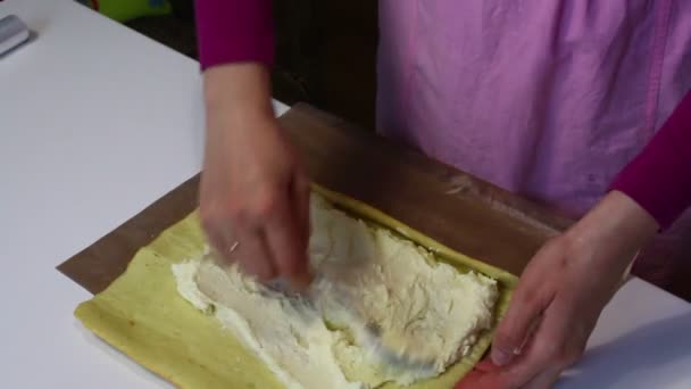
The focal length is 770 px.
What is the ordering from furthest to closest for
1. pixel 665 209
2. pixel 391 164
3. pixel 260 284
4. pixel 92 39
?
pixel 92 39, pixel 391 164, pixel 260 284, pixel 665 209

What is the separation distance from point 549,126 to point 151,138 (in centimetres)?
42

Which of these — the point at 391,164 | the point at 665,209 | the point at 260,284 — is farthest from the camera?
the point at 391,164

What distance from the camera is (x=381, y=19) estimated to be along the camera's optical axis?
807 millimetres

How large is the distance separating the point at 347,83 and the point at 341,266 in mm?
1274

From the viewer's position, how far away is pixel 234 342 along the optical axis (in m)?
0.64

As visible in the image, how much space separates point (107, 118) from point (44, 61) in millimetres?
148

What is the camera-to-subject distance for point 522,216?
75 centimetres

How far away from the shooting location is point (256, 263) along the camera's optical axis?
562 millimetres

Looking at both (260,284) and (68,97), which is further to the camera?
(68,97)

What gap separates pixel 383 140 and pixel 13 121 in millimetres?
420

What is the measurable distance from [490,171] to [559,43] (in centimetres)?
17

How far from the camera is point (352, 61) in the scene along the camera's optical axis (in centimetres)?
199

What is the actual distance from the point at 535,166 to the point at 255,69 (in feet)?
1.05

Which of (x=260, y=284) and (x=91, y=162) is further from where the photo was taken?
(x=91, y=162)

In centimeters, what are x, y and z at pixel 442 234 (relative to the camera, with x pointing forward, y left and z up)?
(74, -9, -4)

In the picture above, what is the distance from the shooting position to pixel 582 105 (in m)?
0.71

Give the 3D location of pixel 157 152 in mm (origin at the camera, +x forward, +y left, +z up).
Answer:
(823, 201, 44)

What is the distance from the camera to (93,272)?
0.70 m

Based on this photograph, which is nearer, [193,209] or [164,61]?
[193,209]

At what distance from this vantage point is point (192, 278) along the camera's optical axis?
67 cm

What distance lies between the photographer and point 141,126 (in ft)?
2.81

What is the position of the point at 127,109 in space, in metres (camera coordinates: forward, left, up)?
(0.88, 0.25, 0.10)
